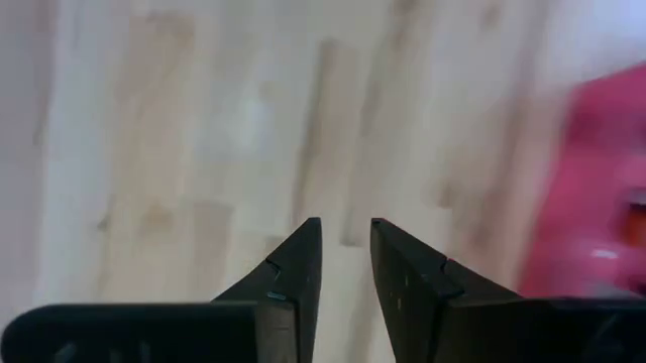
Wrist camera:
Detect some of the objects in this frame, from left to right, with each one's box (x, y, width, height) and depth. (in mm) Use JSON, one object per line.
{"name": "pink tray", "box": [520, 65, 126, 231], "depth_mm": 293}
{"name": "orange object", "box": [623, 205, 23, 42], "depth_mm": 280}

